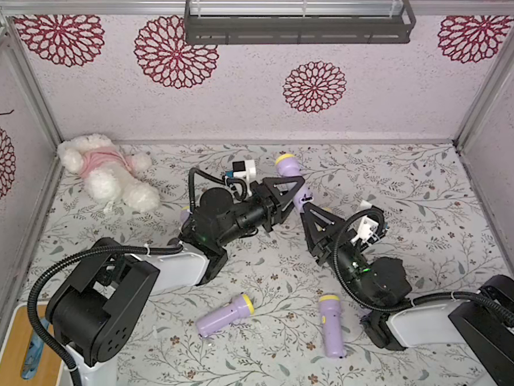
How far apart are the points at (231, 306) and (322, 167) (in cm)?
48.3
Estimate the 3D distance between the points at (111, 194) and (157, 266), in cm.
42.0
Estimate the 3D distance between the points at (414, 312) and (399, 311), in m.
0.031
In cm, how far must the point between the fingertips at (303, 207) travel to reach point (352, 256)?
12.7
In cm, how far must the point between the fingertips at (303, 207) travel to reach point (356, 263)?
14.1
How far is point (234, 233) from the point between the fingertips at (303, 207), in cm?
14.1
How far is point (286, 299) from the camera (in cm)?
93.2
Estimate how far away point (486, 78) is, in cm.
110.9
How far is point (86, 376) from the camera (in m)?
0.547
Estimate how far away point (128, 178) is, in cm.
106.5
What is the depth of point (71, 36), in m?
1.016
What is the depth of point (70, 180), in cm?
115.0
